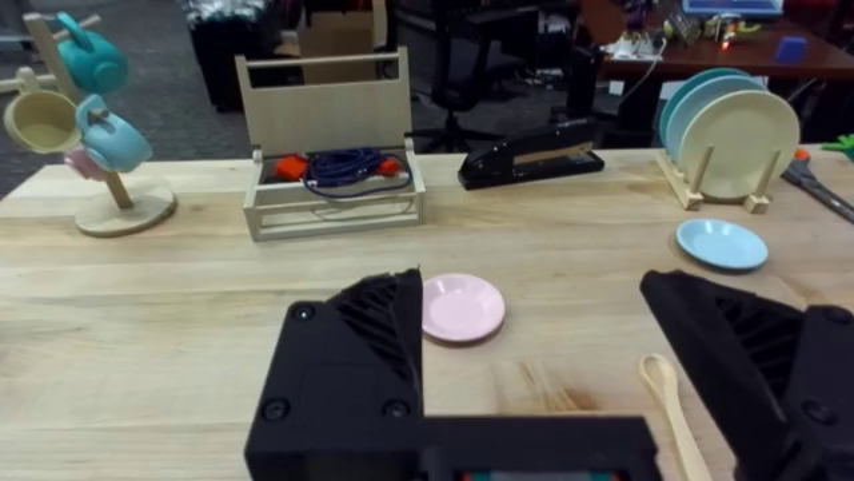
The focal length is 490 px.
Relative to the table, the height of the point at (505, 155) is 3.4 cm.
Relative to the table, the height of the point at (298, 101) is 10.3 cm.
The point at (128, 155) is 8.4 cm above the table.
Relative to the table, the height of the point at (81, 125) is 11.7 cm.
